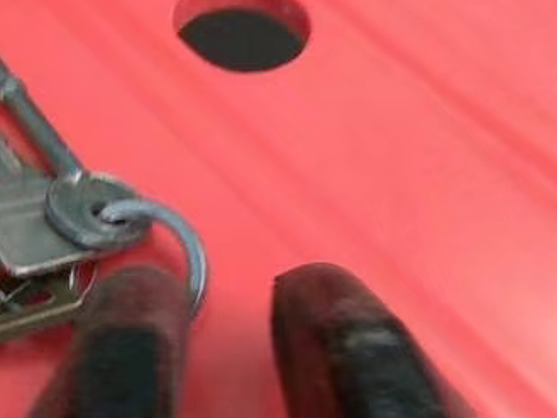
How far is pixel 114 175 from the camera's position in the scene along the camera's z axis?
0.422ft

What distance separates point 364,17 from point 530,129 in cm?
4.2

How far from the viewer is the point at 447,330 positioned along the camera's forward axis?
118 millimetres

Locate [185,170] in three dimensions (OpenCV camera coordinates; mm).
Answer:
(-18, -7, 131)

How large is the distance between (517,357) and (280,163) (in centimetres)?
5.4

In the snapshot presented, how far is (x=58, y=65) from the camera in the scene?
143 mm

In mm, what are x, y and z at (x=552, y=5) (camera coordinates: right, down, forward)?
(59, -43, 158)

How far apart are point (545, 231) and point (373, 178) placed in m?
0.03

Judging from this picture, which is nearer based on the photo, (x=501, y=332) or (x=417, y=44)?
(x=501, y=332)

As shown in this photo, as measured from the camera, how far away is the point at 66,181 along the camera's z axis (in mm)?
118

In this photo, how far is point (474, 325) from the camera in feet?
0.39

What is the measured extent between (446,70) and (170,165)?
61 mm

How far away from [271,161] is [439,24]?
2.00 inches

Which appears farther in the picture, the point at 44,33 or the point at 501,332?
the point at 44,33

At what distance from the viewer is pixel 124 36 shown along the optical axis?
148 millimetres

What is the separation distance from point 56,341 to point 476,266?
0.244 feet

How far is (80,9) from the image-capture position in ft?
0.50

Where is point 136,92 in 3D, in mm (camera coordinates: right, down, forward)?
(-29, -24, 141)

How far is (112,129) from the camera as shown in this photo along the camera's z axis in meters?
0.14

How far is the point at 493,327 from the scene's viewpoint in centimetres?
11.9

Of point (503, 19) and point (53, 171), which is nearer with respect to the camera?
point (53, 171)
